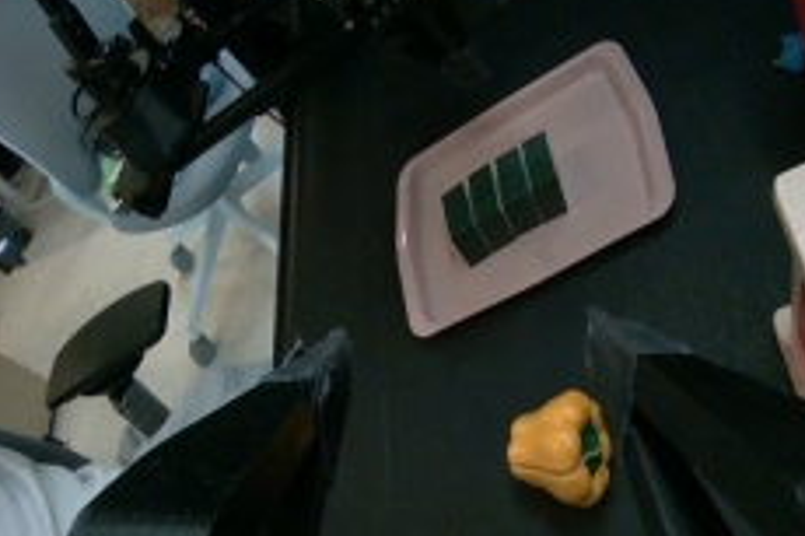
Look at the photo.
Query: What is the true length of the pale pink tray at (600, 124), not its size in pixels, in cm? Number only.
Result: 22.9
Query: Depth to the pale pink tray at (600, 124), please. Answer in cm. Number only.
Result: 45.1
